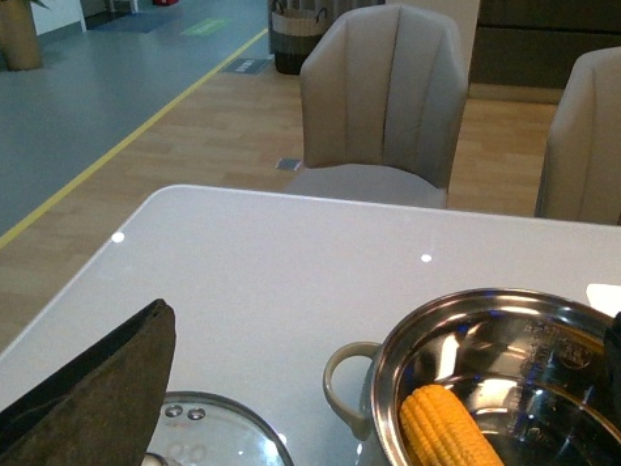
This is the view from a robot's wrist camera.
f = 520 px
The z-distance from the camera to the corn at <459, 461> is 346 mm.
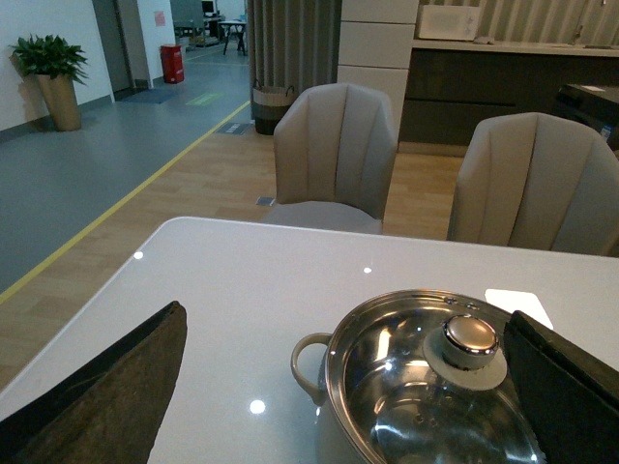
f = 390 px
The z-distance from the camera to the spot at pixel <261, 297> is 660 mm.
